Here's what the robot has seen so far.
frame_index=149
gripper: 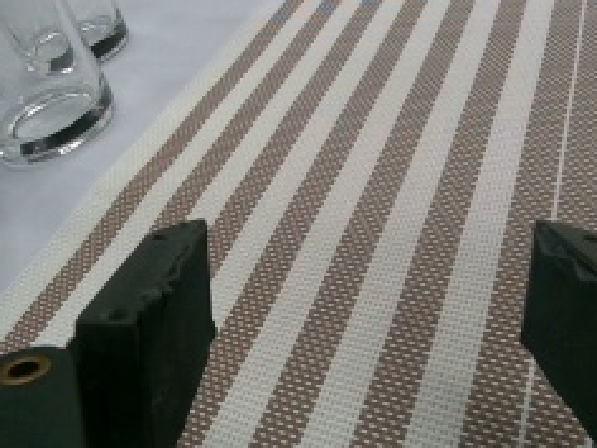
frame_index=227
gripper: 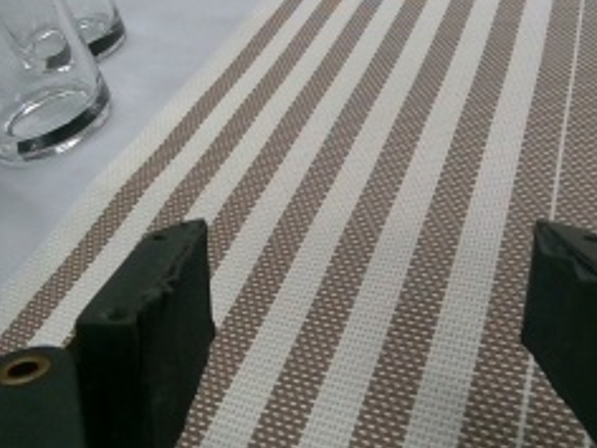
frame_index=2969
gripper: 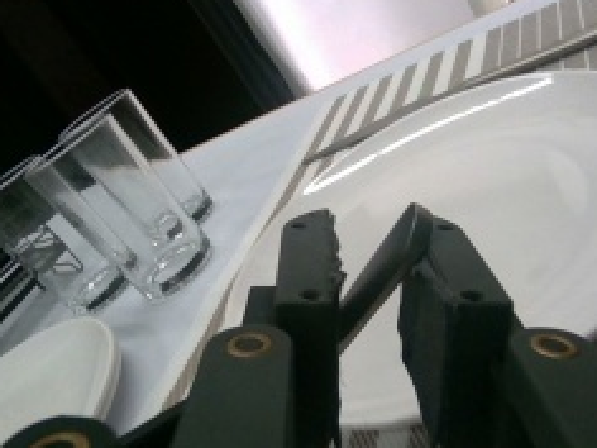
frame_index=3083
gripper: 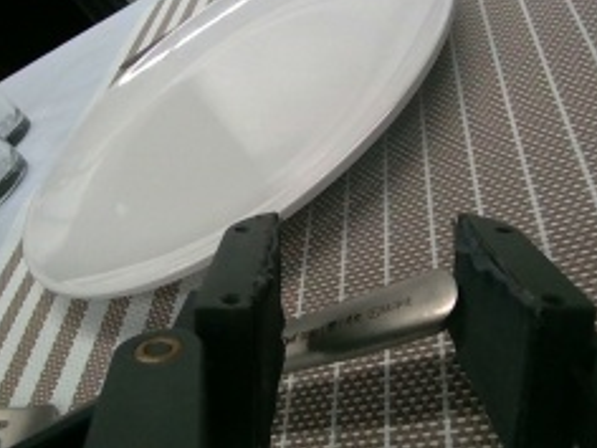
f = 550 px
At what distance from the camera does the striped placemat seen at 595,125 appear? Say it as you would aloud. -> Thirteen centimetres.
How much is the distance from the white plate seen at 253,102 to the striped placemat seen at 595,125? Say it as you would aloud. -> Fourteen centimetres.
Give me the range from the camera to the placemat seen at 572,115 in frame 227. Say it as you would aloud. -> Eighteen centimetres.
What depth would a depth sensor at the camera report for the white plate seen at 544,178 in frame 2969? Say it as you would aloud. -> Twenty-two centimetres.
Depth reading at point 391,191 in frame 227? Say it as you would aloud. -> Eighteen centimetres.
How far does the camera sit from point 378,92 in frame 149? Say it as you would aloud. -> Twenty-one centimetres.
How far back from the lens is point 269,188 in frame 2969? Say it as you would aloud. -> Forty centimetres.
